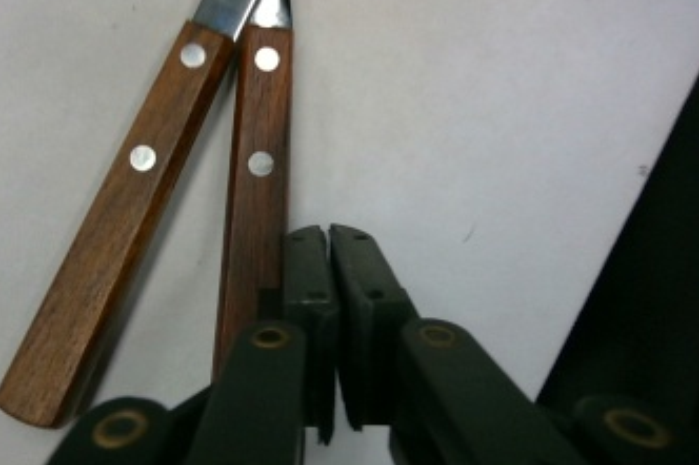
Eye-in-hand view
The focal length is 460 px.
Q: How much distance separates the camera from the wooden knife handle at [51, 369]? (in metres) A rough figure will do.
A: 0.10 m
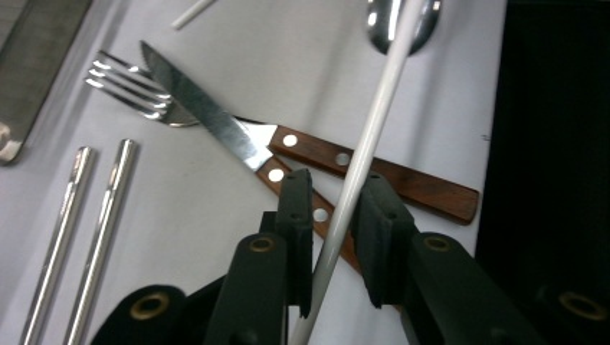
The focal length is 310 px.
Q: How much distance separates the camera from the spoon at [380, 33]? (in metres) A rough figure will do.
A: 0.16 m
